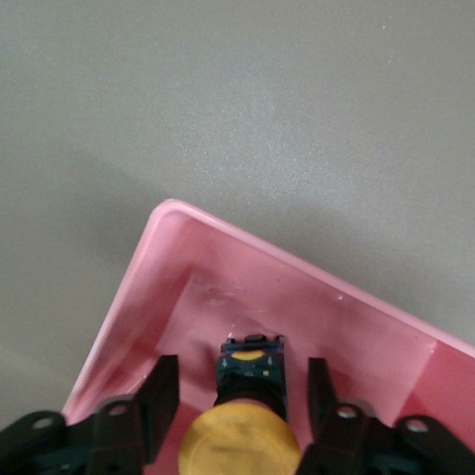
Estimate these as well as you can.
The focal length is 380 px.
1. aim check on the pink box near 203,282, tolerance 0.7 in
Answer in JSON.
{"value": false}
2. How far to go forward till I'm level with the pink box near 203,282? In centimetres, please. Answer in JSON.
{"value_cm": 3.4}
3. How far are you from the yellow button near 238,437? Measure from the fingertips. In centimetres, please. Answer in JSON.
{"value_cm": 5.0}
